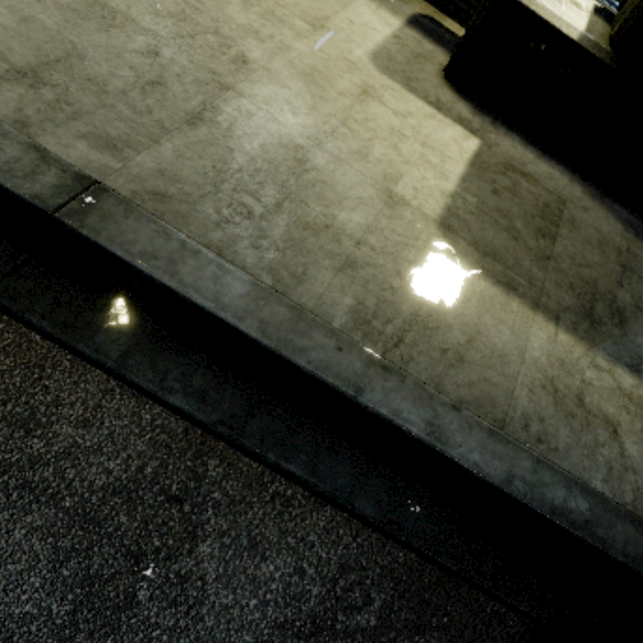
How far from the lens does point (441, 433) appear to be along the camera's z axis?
3067 mm

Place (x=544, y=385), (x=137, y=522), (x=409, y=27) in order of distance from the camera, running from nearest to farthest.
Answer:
(x=137, y=522) < (x=544, y=385) < (x=409, y=27)

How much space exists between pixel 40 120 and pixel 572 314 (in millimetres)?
3410

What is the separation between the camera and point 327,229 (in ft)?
12.0

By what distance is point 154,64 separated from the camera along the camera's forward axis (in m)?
3.93

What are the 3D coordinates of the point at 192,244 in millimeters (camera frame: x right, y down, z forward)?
(-632, -403, 3222)

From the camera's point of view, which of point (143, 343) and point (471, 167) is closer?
point (143, 343)

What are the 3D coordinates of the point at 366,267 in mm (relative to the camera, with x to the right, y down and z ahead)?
(291, -332, 3580)

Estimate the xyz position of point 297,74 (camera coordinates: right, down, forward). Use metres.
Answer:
(-0.15, -1.82, 4.42)

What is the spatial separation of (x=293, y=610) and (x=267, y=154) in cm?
257

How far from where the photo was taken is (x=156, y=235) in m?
3.18

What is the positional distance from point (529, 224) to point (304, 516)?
280 cm

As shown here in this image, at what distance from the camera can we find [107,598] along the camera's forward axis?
253 cm

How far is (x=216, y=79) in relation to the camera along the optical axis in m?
4.06

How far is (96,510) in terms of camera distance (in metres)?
2.69

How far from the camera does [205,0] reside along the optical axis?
4.51m

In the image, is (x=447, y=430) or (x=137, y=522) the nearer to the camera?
(x=137, y=522)

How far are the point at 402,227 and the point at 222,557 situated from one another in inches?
87.2

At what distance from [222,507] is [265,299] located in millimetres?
1023

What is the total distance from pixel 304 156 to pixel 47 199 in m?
1.53

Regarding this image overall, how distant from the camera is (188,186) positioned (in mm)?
3467

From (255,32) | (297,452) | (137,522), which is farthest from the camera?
(255,32)
